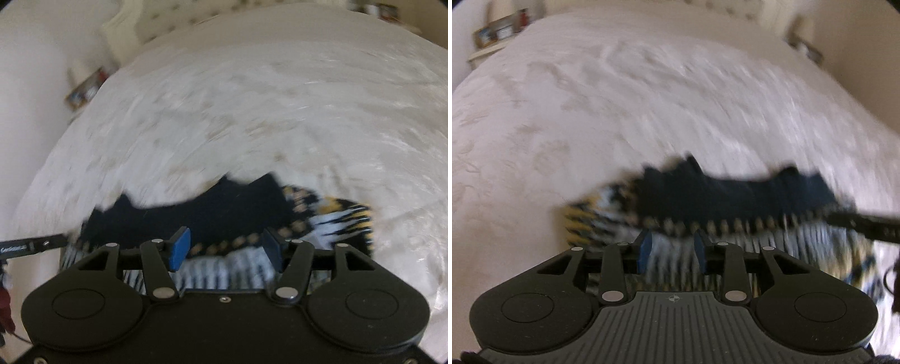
Operator: Q: distance between the spot at x=538, y=213 and the small knit garment seen at x=732, y=193?
Robot: 0.219 meters
Operator: distance from camera to the white bedspread seen at x=592, y=112?
Robot: 0.287 meters
Operator: What is the Euclidean distance between the spot at x=500, y=244 and the white bedspread seen at x=592, y=112?
Robot: 0.226 meters
Operator: Guess how far the spot at x=734, y=75 is from the lens.
Robot: 0.477 meters
